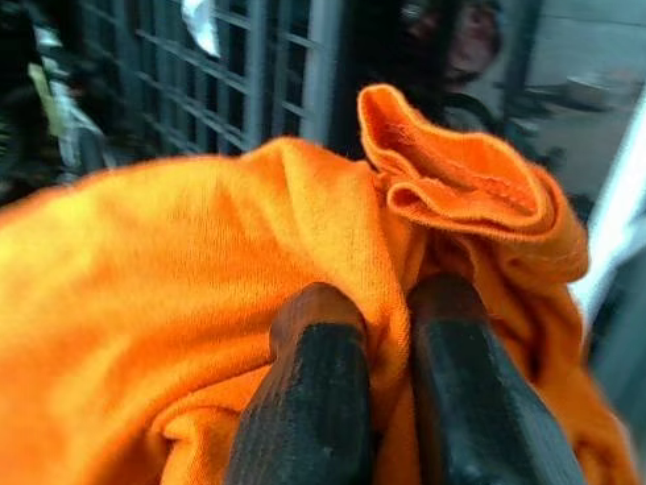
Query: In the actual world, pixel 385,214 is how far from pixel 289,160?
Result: Estimated: 2.4 cm.
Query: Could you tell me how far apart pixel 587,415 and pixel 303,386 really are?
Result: Somewhere around 7.4 cm.
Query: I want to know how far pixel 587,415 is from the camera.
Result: It's 10.7 cm away.
